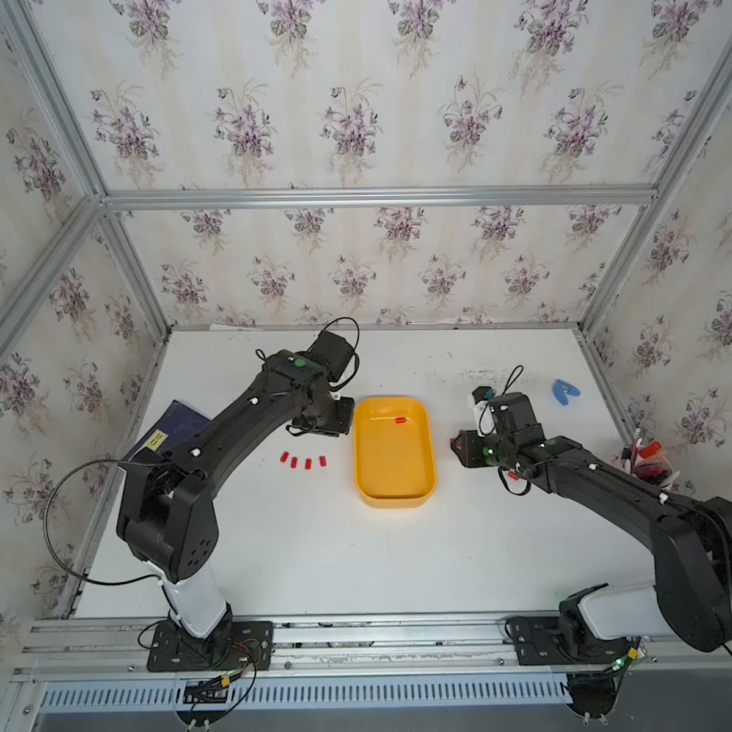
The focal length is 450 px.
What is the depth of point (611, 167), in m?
0.951
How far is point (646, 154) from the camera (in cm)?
92.3
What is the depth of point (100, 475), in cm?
98.1
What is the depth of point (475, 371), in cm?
113.6
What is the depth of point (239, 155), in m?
0.920
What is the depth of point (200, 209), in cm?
100.7
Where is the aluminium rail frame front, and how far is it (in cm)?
(455, 673), 72.7 cm
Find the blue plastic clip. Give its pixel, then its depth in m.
(559, 387), 1.084 m
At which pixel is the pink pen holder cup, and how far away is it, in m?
(651, 463), 0.861 m
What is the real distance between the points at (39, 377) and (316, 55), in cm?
75.8
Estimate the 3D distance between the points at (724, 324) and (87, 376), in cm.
127.9
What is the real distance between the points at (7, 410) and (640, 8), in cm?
124.9
